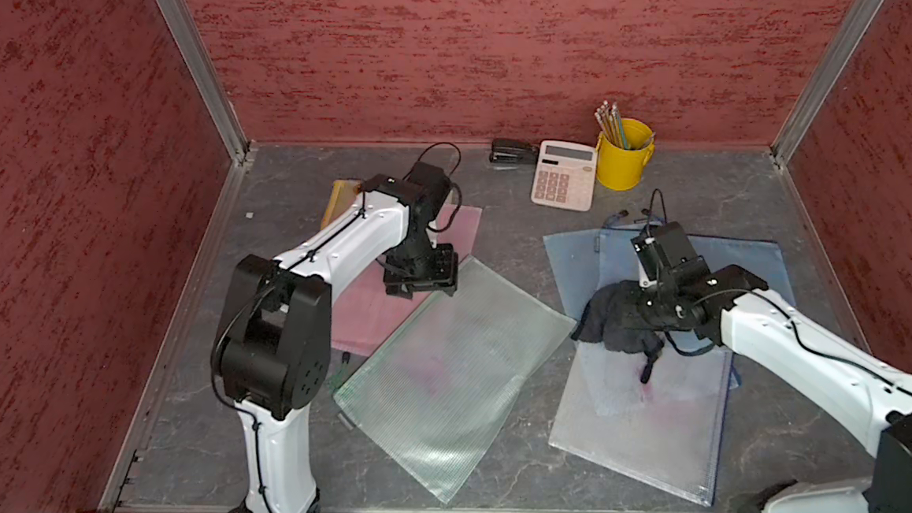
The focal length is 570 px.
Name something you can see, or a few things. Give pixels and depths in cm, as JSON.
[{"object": "black stapler", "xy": [504, 154], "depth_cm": 120.5}, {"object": "yellow mug", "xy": [620, 166], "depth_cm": 112.3}, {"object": "pencils in mug", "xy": [609, 117], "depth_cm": 105.6}]
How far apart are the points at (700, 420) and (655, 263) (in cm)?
34.3
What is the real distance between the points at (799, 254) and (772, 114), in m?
0.312
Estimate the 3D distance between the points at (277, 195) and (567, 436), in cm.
71.6
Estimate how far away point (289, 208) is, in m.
1.129
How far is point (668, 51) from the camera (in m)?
1.073
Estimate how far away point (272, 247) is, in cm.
106.9
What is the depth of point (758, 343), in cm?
56.1
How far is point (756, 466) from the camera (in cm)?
83.2
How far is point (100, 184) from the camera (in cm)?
82.5
